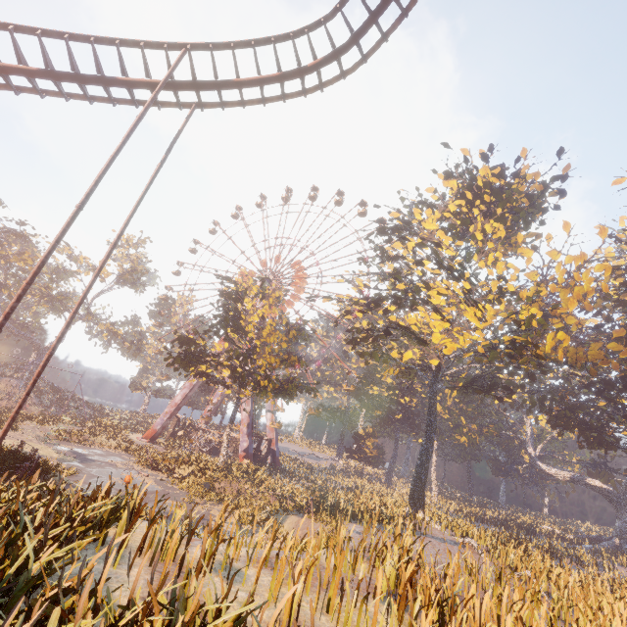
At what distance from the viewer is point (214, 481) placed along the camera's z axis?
2336 cm

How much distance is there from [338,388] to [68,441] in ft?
169

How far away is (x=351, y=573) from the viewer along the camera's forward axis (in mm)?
9047

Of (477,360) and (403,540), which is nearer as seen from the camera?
(403,540)

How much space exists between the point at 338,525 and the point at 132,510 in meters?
7.10

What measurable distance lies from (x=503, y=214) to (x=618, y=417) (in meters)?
22.1

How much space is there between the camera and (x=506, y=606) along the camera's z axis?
27.8ft

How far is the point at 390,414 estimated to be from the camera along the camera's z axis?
194ft

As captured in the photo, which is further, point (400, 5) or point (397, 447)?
point (397, 447)

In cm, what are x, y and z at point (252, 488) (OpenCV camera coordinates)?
(-452, 1292, 2316)

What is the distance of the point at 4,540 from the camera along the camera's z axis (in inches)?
174

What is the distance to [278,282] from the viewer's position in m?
53.7

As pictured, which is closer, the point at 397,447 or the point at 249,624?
the point at 249,624

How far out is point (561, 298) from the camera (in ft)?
74.9

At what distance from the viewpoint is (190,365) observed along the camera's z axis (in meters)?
28.0

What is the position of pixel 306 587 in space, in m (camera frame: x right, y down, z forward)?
(-0.17, 6.33, 7.25)

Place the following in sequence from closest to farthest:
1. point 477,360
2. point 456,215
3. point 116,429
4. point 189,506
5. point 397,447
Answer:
1. point 189,506
2. point 477,360
3. point 456,215
4. point 116,429
5. point 397,447

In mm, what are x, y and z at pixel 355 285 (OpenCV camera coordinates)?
(3551, -2381, 26734)

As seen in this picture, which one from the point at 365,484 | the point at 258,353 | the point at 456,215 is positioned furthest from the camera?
the point at 365,484

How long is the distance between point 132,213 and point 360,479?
50.4 m

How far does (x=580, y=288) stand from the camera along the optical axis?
2142cm

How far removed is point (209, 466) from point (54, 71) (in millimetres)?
26384

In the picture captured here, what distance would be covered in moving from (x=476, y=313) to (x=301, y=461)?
1722 inches
